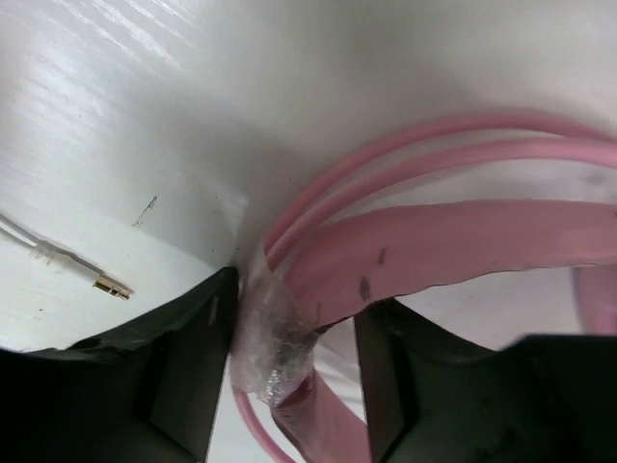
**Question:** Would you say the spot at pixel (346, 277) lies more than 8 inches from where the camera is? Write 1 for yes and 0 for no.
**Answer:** 0

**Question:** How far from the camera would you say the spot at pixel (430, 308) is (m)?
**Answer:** 0.175 metres

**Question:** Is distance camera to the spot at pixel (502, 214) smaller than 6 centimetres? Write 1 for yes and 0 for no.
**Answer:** 0

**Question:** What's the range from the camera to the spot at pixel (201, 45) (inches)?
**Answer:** 3.9 inches

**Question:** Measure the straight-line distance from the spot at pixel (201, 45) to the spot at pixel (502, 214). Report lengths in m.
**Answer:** 0.110 metres

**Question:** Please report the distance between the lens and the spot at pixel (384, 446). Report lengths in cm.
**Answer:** 7.9 centimetres

